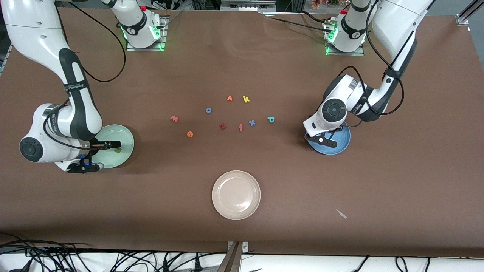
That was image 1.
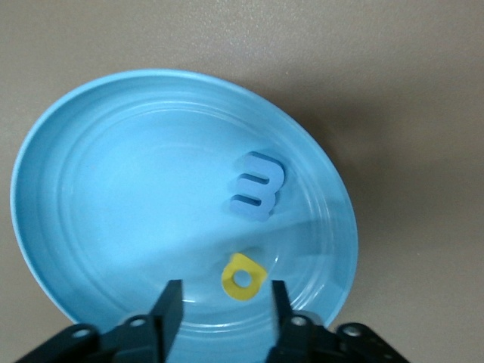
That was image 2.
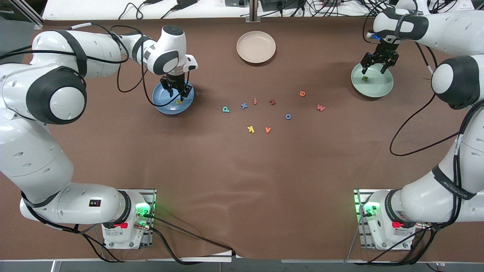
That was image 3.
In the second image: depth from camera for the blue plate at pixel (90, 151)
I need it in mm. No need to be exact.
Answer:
Roughly 165 millimetres
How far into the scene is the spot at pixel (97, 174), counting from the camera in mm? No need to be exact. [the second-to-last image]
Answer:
Roughly 173 millimetres
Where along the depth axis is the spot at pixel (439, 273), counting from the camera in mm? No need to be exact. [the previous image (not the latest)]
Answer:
Roughly 178 millimetres
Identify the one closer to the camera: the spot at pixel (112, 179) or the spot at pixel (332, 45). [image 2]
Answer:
The spot at pixel (332, 45)
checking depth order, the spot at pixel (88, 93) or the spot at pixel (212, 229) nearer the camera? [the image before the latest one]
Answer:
The spot at pixel (88, 93)
